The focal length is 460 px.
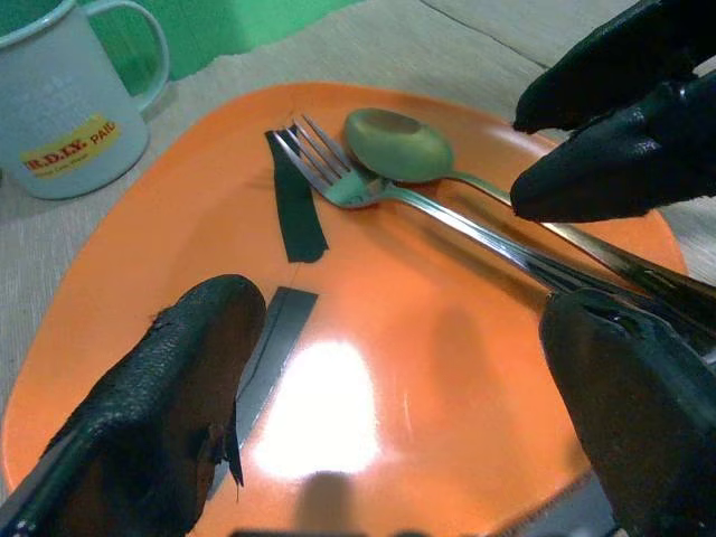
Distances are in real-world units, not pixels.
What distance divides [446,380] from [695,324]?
0.078 meters

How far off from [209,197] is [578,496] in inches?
7.54

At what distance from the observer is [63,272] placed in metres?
0.213

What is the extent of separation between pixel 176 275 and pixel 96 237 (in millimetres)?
44

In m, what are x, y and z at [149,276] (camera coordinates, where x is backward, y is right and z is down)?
(-0.195, -0.092, 0.004)

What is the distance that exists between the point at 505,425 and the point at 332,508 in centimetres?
5.8

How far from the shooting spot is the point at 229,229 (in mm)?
207

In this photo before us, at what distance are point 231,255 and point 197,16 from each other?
19.9 centimetres

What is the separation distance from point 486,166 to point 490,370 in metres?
0.101

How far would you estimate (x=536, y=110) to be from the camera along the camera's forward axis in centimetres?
16.2

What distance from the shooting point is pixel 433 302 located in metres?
0.171

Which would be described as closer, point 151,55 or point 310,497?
point 310,497

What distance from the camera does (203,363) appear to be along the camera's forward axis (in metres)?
0.071

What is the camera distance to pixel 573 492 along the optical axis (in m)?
0.133

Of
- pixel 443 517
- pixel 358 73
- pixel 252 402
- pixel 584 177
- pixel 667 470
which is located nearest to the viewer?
pixel 667 470

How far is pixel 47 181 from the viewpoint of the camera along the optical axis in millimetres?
230

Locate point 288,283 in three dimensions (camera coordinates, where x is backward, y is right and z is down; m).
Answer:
(-0.185, -0.030, 0.007)

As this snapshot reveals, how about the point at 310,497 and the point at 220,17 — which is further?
the point at 220,17

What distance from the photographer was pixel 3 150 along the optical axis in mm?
212

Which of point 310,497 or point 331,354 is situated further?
point 331,354

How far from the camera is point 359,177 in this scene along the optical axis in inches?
8.39

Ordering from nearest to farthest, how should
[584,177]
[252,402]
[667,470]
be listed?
[667,470] < [584,177] < [252,402]

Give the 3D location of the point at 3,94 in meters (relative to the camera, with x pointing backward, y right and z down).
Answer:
(-0.195, -0.154, -0.074)
